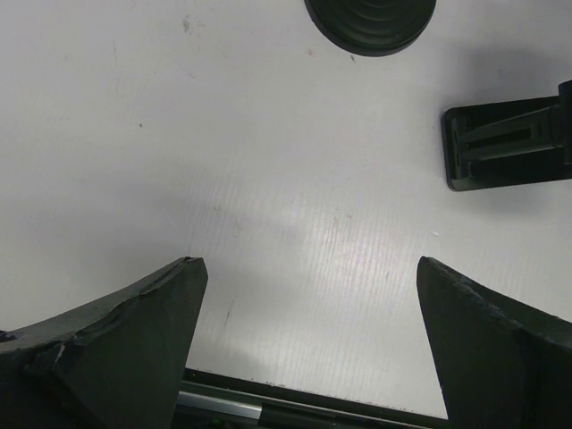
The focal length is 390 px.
Question: Report the depth value at point (31, 281).
Answer: 28.9 cm

Question: From where this photo was taken, how far away is point (180, 323)?
Answer: 12.6 cm

Question: If I'm looking through this camera, how far away is point (230, 358)?
Answer: 29.9 cm

Question: What's the distance from my viewpoint to point (82, 330)?
Answer: 8.0 cm

Question: From the camera, how far is point (55, 46)?
Answer: 29.5 cm

Question: Camera-to-point (416, 58) range?
Answer: 31.9 cm

